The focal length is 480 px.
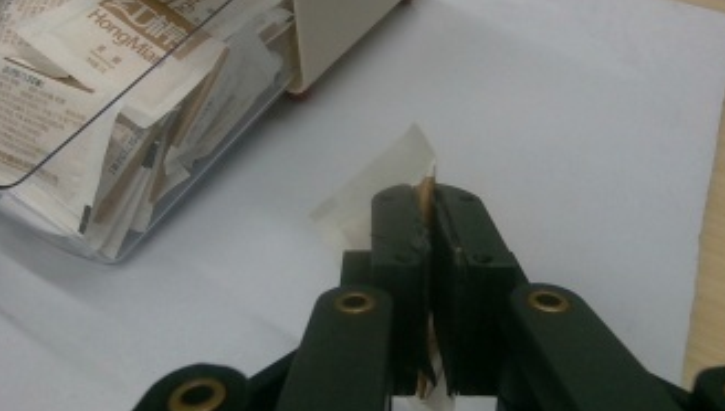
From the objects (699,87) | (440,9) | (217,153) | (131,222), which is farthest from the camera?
(440,9)

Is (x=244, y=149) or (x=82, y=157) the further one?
(x=244, y=149)

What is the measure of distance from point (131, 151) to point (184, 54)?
0.043 m

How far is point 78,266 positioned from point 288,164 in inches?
3.72

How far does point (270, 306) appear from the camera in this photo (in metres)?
0.181

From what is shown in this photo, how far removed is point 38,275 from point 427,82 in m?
0.203

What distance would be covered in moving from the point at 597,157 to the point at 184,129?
0.189 metres

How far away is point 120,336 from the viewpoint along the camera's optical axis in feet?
0.570

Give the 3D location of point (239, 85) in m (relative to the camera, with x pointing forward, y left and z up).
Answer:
(0.199, 0.051, 0.050)

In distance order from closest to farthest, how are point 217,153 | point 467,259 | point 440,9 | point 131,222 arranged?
point 467,259
point 131,222
point 217,153
point 440,9

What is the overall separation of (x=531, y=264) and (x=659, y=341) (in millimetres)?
52

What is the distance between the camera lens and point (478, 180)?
0.221 m

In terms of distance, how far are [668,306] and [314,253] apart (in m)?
0.139

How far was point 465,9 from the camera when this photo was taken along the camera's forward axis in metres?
0.316

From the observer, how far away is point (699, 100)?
0.854 ft

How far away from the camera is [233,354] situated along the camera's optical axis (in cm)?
17.0

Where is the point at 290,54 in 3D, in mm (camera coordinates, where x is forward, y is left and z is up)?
(217, 32, 69)

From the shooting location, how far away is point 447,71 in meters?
0.273

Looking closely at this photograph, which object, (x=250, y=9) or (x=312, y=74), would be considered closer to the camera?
(x=250, y=9)

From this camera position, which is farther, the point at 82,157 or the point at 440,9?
the point at 440,9

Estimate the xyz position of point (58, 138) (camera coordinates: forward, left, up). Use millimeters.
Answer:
(168, 105, 23)

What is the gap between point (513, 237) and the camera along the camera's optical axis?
0.660ft

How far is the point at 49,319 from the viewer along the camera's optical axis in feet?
0.585
